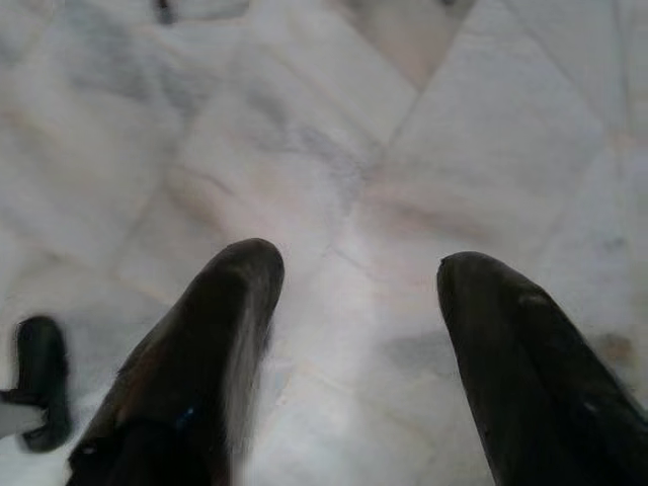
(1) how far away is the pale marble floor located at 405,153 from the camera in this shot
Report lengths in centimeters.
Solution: 66.0
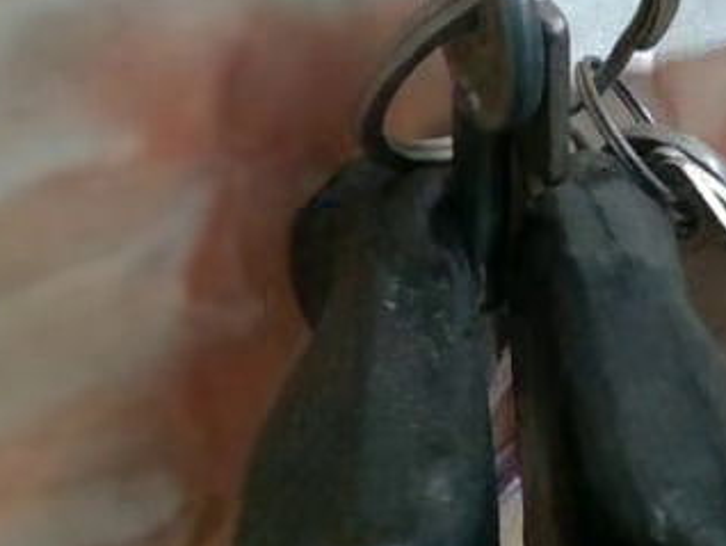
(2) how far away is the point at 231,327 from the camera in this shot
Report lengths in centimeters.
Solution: 10.9
